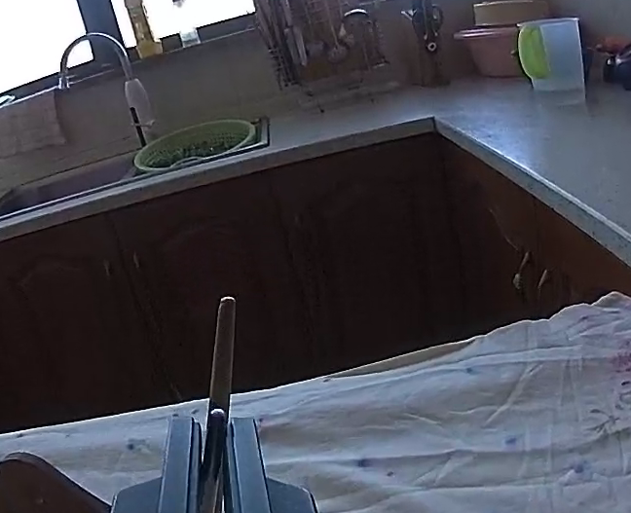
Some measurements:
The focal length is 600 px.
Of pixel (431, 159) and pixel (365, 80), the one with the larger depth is pixel (365, 80).
